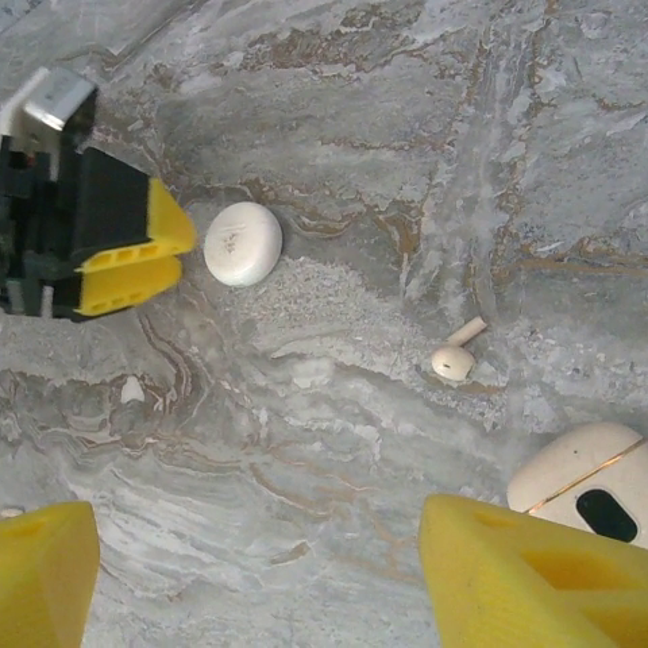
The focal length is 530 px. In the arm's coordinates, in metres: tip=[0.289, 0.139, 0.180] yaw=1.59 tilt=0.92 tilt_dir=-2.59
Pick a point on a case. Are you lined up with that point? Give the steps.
Case: at (596, 488)
Going straight down, the gripper lands at: (475, 499)
Error right in the image ≈ 0.046 m
Error up in the image ≈ 0.004 m
Image right, in the arm's axes = (cos(yaw), sin(yaw)) = (cos(1.59), sin(1.59)) = (-0.019, 1.000)
Image up, in the arm's axes = (-sin(yaw), cos(yaw)) = (-1.000, -0.019)
Move = error right · image right + error up · image up = 0.046 · (-0.019, 1.000) + 0.004 · (-1.000, -0.019) = (-0.005, 0.046) m
New position = tip + move = (0.289, 0.139) + (-0.005, 0.046) = (0.284, 0.185) m
Length of the move = √((-0.005)² + 0.046²) = 0.046 m
Lined up (within 0.02 m)? 0.046 ≥ 0.02, so no
